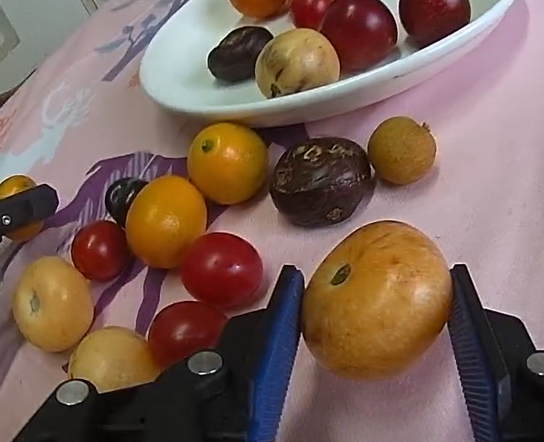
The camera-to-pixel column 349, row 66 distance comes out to 219 millimetres.
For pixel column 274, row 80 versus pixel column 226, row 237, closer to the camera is pixel column 226, row 237.
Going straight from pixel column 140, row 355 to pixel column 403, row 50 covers 195 millimetres.
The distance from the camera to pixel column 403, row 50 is 225 millimetres.
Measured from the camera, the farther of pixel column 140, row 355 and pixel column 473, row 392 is pixel column 140, row 355.
